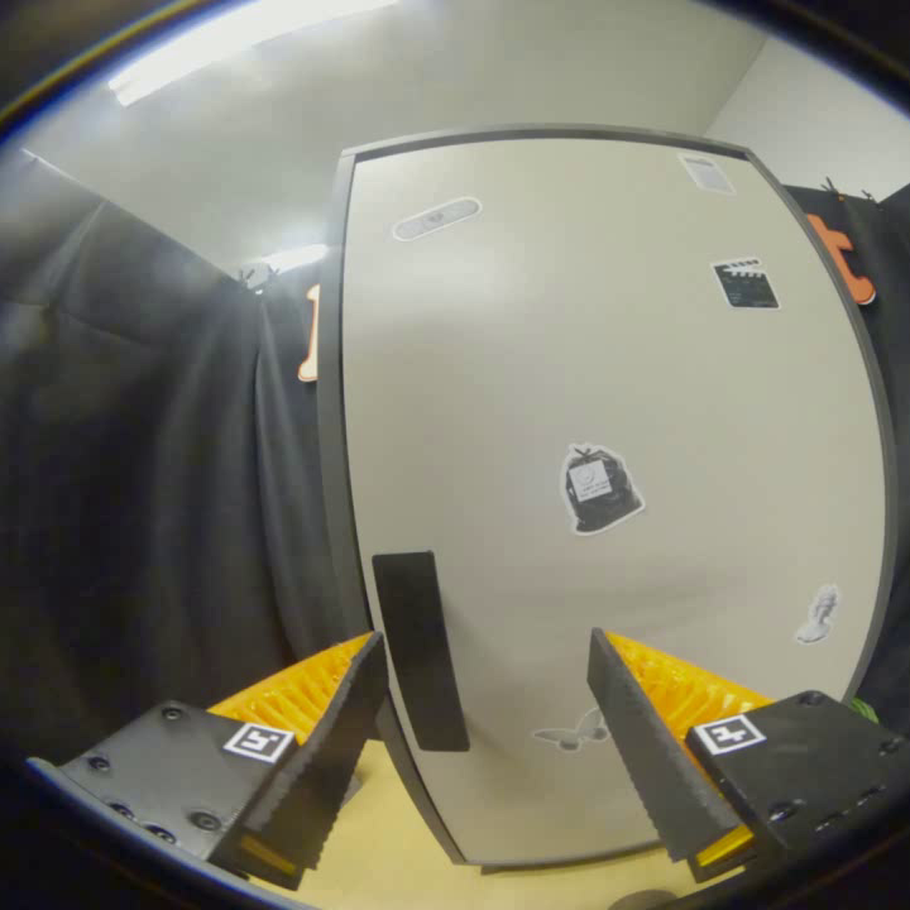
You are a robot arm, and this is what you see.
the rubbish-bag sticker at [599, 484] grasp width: 4 cm
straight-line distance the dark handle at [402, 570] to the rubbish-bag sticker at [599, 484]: 11 cm
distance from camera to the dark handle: 20 cm
